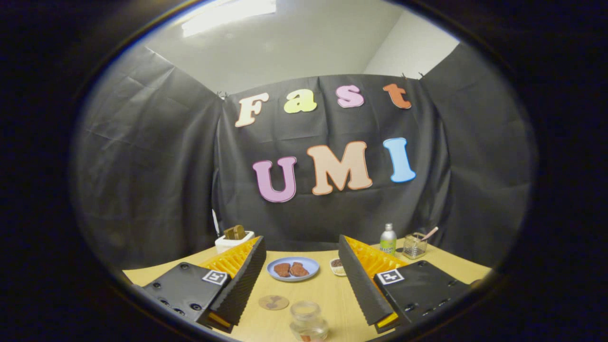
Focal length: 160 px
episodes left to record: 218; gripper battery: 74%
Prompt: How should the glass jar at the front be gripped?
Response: Gently, around its sides.

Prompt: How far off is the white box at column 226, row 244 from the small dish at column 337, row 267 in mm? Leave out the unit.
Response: 417

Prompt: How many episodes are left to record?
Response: There are 218 episodes left to record.

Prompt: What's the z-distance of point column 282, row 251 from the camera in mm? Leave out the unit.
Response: 906

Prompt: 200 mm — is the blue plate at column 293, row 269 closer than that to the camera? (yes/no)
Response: No

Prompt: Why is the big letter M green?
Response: It isn't green; it's tan or beige.

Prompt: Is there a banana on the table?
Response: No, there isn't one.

